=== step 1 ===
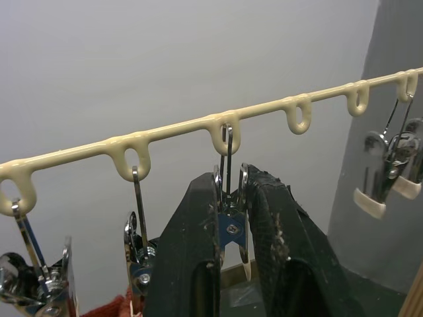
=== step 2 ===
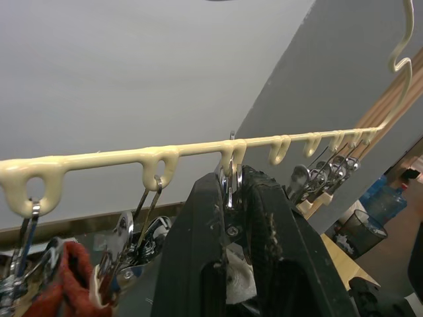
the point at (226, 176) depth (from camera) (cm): 10.3
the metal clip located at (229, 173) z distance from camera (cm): 10.4
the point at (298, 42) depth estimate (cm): 93.4
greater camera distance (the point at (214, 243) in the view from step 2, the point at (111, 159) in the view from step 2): point at (111, 159) in the view from step 2
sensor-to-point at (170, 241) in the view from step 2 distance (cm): 6.7
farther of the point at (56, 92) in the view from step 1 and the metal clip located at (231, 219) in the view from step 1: point at (56, 92) in the view from step 1
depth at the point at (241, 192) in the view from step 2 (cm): 9.8
